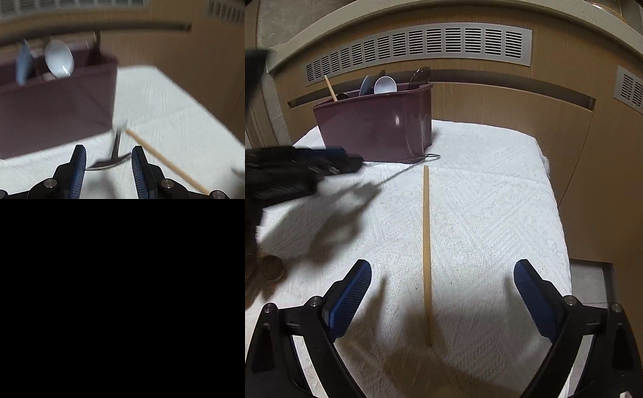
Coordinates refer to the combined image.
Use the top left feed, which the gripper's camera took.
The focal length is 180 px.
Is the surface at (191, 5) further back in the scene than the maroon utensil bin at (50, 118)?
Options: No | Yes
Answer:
Yes
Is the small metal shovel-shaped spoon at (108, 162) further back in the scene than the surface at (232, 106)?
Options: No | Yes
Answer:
No
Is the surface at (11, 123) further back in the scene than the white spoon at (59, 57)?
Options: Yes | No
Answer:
No
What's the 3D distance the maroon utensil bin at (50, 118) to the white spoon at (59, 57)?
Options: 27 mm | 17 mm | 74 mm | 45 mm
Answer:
74 mm
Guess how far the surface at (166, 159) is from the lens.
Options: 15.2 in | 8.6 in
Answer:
8.6 in
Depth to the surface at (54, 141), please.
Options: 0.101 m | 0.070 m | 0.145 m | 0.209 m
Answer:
0.209 m
